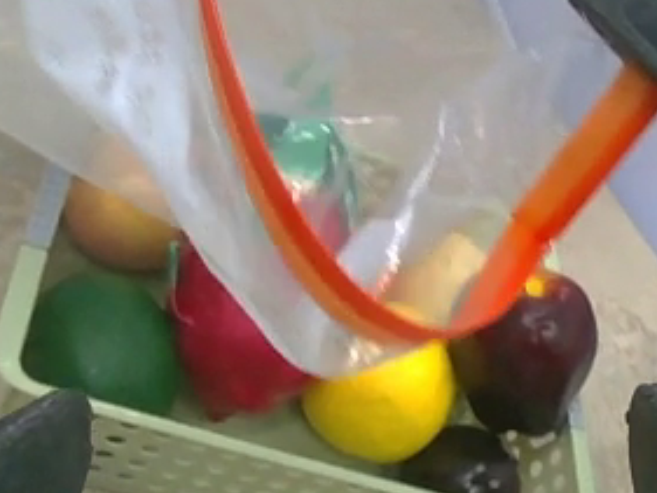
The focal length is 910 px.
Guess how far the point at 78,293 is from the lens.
Around 40.7 centimeters
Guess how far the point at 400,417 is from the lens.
Around 44.2 centimeters
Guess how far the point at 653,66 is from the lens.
Around 17.8 centimeters
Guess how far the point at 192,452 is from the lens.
Around 37.5 centimeters
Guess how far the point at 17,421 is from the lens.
Around 12.7 centimeters
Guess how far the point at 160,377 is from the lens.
Around 40.1 centimeters
